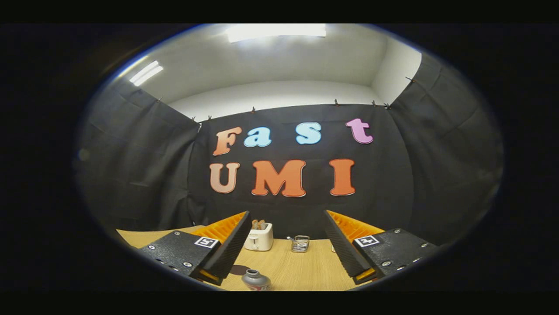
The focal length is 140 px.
Q1. Give me the direct distance from the pale wooden table at (x=297, y=269) to the spot at pixel (x=403, y=180).
A1. 104.9 centimeters

Q2. Taking depth into account, what's the distance between the spot at pixel (x=363, y=145) and the spot at pixel (x=247, y=201)?
A2. 104.2 centimeters

Q3. Quick one: depth of the pale wooden table at (x=297, y=269)?
A3. 47.2 centimeters

Q4. i need the depth for the spot at pixel (x=335, y=195)
A4. 94.8 centimeters

Q5. Give me the depth of the spot at pixel (x=403, y=180).
A5. 83.7 centimeters

Q6. How far are the spot at pixel (x=335, y=195) and the spot at pixel (x=315, y=204) from each other?
A6. 15.9 centimeters

